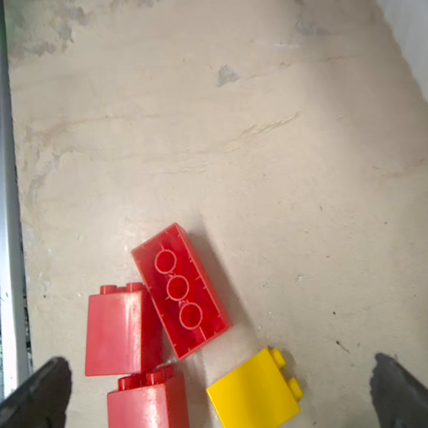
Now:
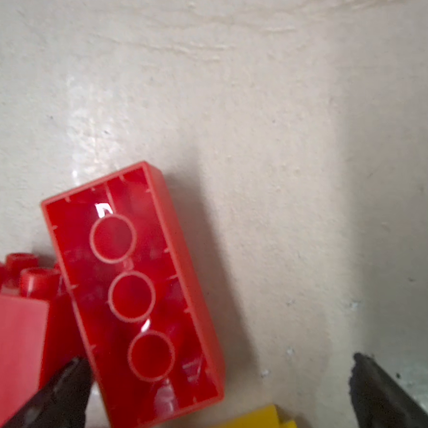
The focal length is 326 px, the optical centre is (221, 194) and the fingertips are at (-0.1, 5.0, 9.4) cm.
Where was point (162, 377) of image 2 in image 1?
[197, 326]
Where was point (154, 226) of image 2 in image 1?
[185, 253]
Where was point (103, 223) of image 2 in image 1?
[160, 255]
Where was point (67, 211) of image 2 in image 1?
[142, 252]
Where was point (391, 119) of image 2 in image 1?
[296, 177]
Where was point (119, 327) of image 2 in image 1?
[173, 304]
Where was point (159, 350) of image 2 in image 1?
[194, 313]
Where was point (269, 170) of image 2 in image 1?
[239, 217]
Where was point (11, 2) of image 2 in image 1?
[102, 168]
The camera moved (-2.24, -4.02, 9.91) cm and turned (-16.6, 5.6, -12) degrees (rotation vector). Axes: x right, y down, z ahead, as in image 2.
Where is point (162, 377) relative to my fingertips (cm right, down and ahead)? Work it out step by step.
Match in image 1: (197, 326)
Lens distortion: small
Corrected for the turn = (197, 326) rotated by (16.6, -5.6, 12) degrees = (151, 216)
Parallax in y = 216 - 377 = -161 px
Pixels from centre = 216 - 194 = 22 px
Depth = (focal length * move down - pixels from centre * move ahead) / parallax = (326 * (-4.02) - 22 * 9.91) / (-161) = (-1310.52 - 218.02) / (-161) = -1528.54 / (-161) = 9.5 cm
Right of the camera: about -1.7 cm
Down from the camera: about 5.0 cm
From the fingertips = (right, down, depth) - fingertips = (-1.7, 5.0, 9.5) - (-0.1, 5.0, 9.4) = (-1.6, 0.0, 0.1) cm
If I closed now, would that point be between the fingertips? yes
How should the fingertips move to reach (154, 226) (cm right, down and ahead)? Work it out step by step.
Match in image 1: (185, 253)
Lens distortion: small
Corrected for the turn = (185, 253) rotated by (16.6, -5.6, 12) degrees = (151, 146)
Parallax in y = 146 - 226 = -80 px
Pixels from centre = 146 - 194 = -48 px
Depth = (focal length * move down - pixels from centre * move ahead) / parallax = (326 * (-4.02) - (-48) * 9.91) / (-80) = (-1310.52 - (-475.68)) / (-80) = -834.84 / (-80) = 10.4 cm
Right of the camera = (x - centre x) * depth / focal length = (154 - 221) * 10.4 / 326 = -2.1 cm
Down from the camera = (y - centre y) * depth / focal length = (226 - 194) * 10.4 / 326 = 1.0 cm
From the fingertips = (right, down, depth) - fingertips = (-2.1, 1.0, 10.4) - (-0.1, 5.0, 9.4) = (-2.0, -4.0, 1.0) cm
If I closed now, would that point be between the fingertips? no
